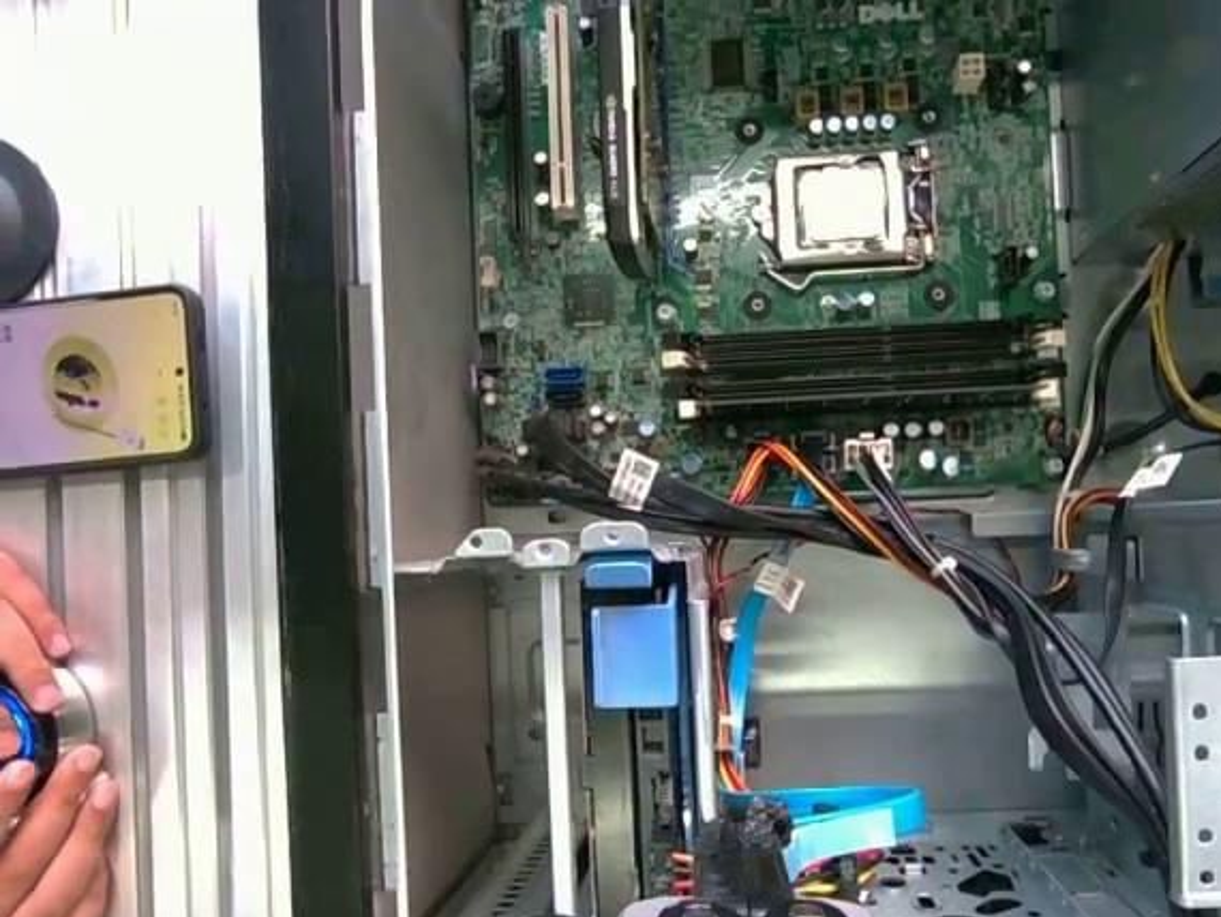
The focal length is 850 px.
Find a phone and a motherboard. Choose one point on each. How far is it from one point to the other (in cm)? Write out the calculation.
Phone: pixel (101, 369), depth ≈ 38.1 cm
Motherboard: pixel (767, 215), depth ≈ 35.4 cm
Offset across the image ≈ 30.5 cm
Depth offset = 38.1 - 35.4 = 2.7 cm
Total distance = √(offset across the image² + depth offset²) = √(30.5² + 2.7²) = 30.6 cm
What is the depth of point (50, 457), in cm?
38.3
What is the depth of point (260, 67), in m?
0.208
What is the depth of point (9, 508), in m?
0.396
